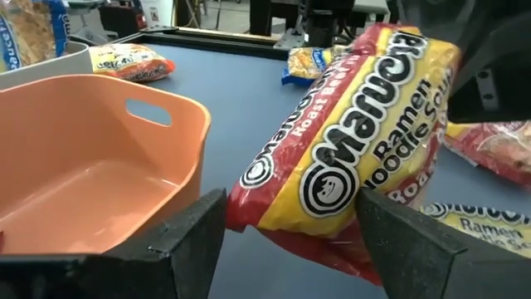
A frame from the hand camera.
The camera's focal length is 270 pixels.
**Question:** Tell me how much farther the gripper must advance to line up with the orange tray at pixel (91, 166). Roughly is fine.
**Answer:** 0.12 m

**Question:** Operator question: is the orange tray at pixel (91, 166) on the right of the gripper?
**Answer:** no

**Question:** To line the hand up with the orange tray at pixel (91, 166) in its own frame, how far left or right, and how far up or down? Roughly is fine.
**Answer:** left 0.16 m; down 0.04 m

